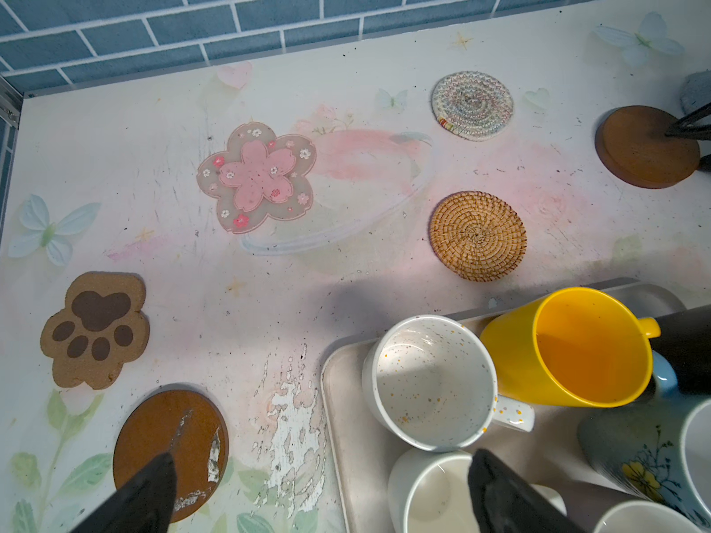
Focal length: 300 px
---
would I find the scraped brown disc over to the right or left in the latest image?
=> left
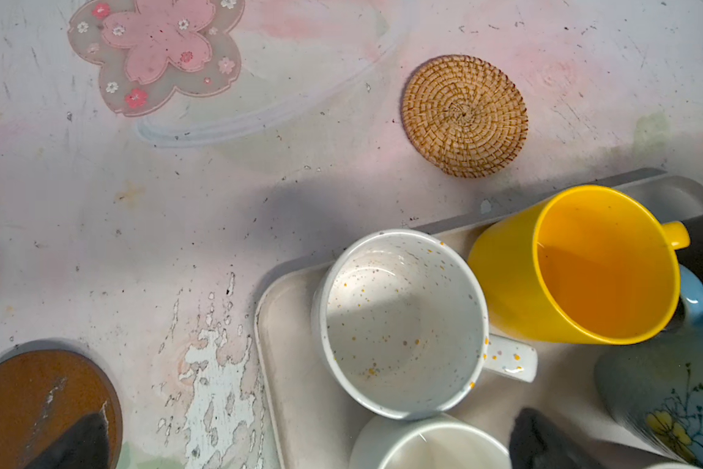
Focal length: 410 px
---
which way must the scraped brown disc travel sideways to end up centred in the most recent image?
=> right
